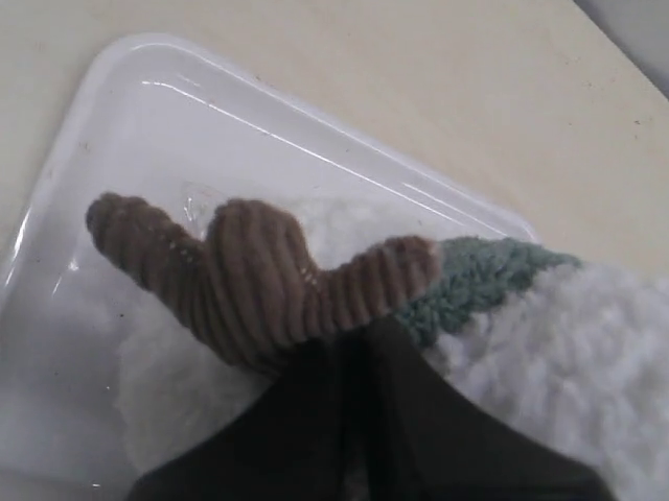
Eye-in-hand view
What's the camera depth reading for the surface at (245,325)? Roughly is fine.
About 0.10 m.

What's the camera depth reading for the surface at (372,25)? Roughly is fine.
About 0.28 m.

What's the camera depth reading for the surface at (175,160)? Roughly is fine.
About 0.22 m.

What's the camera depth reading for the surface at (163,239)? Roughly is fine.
About 0.10 m.

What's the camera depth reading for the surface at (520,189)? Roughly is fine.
About 0.32 m.

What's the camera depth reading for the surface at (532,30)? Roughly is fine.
About 0.34 m.

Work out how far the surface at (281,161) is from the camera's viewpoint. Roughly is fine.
About 0.24 m.

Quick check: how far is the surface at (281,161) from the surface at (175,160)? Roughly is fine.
About 0.05 m.

